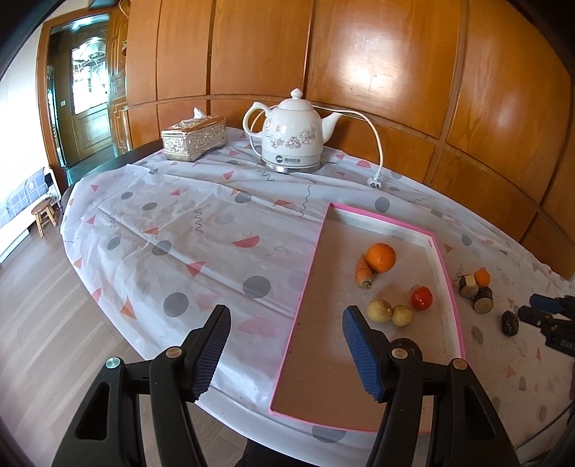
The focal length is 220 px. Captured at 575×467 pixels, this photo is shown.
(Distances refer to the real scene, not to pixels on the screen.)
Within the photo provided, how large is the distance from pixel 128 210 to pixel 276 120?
364mm

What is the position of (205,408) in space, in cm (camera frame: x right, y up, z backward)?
(-7.7, -15.1, -16.1)

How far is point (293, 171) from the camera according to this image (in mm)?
494

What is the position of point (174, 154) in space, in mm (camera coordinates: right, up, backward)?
(-315, 271, -522)

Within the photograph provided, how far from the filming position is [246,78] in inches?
21.10

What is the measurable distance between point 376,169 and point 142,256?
0.548 m

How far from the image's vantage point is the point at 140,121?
87.8 cm

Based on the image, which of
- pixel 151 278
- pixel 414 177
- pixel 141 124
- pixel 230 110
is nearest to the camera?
pixel 151 278

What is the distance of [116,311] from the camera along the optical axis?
0.218 metres

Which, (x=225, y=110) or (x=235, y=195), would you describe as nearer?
(x=235, y=195)

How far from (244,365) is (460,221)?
568 millimetres

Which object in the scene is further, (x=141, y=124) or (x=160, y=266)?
(x=141, y=124)

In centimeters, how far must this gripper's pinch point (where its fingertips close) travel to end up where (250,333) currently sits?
9.4

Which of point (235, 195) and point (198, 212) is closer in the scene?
point (198, 212)

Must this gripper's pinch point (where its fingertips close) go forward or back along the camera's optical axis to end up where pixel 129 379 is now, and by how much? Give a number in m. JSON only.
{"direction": "back", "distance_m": 0.075}

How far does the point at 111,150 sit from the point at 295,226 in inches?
123.94

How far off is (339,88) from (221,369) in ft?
2.073

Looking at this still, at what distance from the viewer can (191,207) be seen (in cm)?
36.2

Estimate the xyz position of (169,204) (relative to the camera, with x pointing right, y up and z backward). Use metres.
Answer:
(-0.219, 0.087, -0.368)

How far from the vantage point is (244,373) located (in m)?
0.177

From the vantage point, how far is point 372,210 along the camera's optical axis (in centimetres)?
39.6

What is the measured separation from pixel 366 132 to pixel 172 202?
49.3 centimetres

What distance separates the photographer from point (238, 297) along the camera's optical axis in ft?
0.766

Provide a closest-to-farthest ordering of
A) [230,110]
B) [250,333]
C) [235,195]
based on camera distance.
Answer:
1. [250,333]
2. [235,195]
3. [230,110]

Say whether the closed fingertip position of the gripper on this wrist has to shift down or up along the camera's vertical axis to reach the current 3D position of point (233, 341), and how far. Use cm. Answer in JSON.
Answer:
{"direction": "down", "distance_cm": 5.3}

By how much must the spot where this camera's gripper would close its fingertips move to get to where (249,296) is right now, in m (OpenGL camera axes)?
(-0.040, -0.016, -0.105)

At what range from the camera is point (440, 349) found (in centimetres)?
19.2
